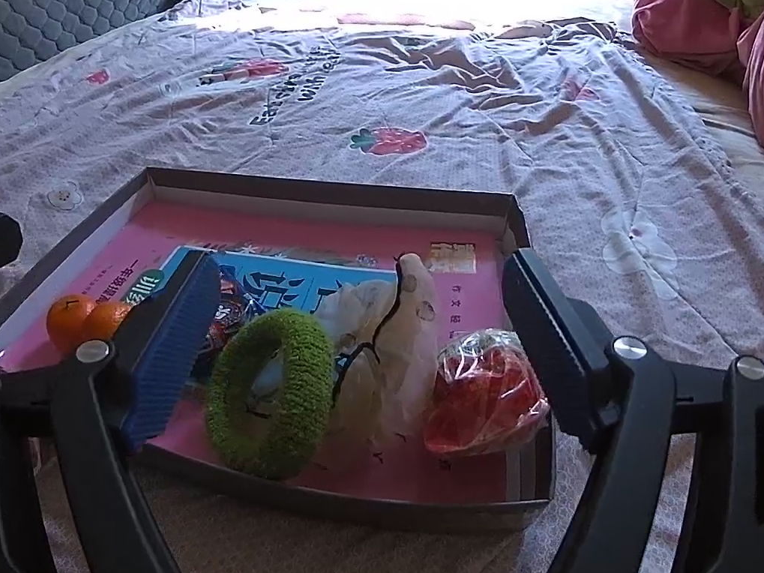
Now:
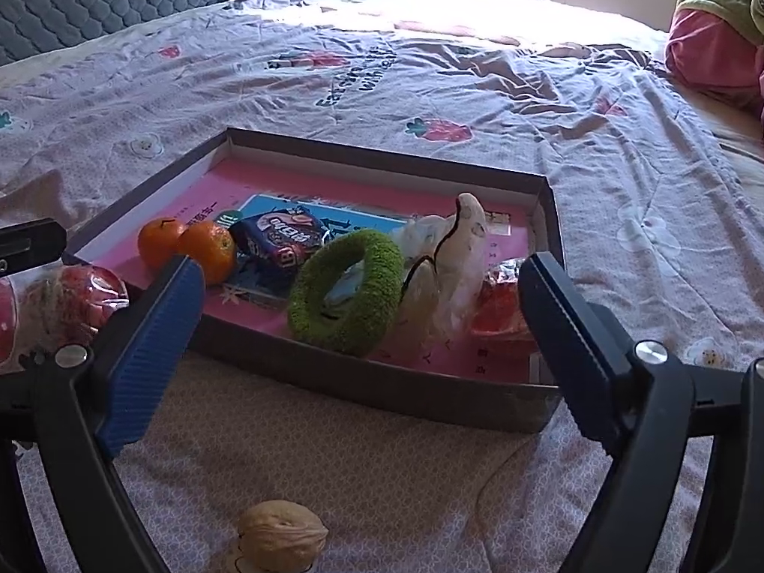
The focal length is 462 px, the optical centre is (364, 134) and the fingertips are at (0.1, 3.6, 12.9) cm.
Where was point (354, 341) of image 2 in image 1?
[275, 467]
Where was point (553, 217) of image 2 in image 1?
[526, 243]
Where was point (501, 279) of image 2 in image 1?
[460, 372]
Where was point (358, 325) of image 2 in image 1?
[277, 449]
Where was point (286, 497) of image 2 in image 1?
out of view
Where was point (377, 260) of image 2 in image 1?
[296, 363]
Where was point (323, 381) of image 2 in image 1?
[254, 498]
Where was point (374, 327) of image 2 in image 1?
[298, 450]
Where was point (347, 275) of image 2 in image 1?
[273, 361]
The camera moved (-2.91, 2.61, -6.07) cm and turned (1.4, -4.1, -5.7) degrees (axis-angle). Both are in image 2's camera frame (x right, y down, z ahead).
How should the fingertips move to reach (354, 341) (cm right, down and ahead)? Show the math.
Same point in image 1: (275, 467)
Lens distortion: too large to triangulate
Depth by eye ≈ 19.8 cm
Right of the camera ≈ -0.5 cm
Down from the camera ≈ 9.5 cm
From the fingertips = (right, down, depth) - fingertips = (-0.5, 9.5, 19.8) - (0.1, 3.6, 12.9) = (-0.6, 5.9, 6.9) cm
If I closed now, would that point be between the fingertips? no
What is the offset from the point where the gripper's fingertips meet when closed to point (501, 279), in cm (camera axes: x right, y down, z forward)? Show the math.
Same point in image 1: (460, 372)
Lens distortion: too large to triangulate
Depth by eye ≈ 21.0 cm
Right of the camera ≈ 6.6 cm
Down from the camera ≈ 7.0 cm
From the fingertips = (right, down, depth) - fingertips = (6.6, 7.0, 21.0) - (0.1, 3.6, 12.9) = (6.5, 3.4, 8.1) cm
If I closed now, would that point be between the fingertips? no
